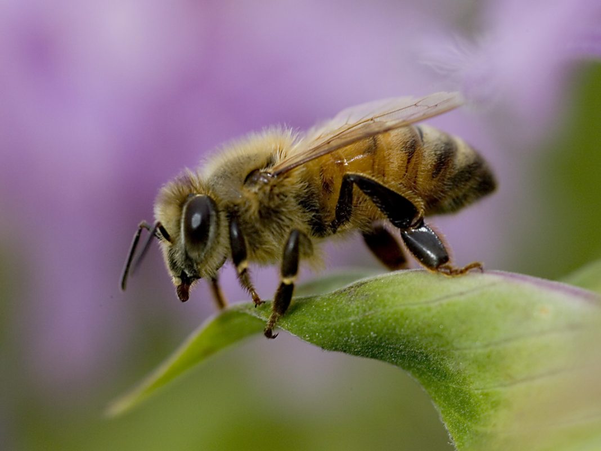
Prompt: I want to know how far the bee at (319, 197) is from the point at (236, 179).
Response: 0.3 cm

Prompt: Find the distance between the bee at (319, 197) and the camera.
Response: 5.5 cm

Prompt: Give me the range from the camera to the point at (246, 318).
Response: 5.2 cm

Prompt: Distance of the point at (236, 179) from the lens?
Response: 5.5 cm

